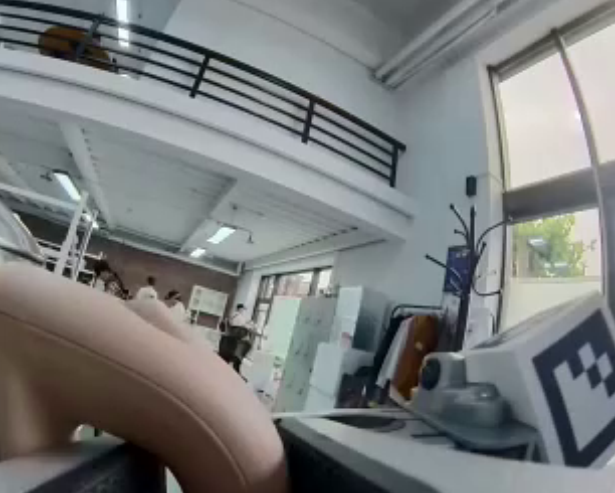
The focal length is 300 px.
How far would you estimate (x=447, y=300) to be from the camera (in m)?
2.850

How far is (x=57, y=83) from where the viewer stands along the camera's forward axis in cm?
195.4

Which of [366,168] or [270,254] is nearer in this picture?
[366,168]

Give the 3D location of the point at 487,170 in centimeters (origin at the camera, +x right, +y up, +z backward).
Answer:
(175.8, 74.6, -289.9)

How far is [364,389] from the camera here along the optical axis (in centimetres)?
273.0

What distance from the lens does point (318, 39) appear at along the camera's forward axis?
3845 mm

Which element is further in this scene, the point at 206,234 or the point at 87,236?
the point at 206,234

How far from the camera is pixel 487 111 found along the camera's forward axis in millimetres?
3086

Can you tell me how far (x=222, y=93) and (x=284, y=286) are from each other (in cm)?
347.3

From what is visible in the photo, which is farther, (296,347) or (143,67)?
(296,347)

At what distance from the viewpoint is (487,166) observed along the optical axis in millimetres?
2907

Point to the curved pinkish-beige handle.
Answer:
(183, 395)

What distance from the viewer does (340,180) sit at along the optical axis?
125.09 inches

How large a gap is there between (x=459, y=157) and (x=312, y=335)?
2.621m

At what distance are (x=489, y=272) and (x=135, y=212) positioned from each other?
5.247 m

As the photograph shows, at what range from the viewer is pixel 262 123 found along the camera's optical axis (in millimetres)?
3099

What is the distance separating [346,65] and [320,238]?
8.390ft

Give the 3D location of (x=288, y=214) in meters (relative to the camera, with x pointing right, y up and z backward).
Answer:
(-0.260, 0.459, -4.343)
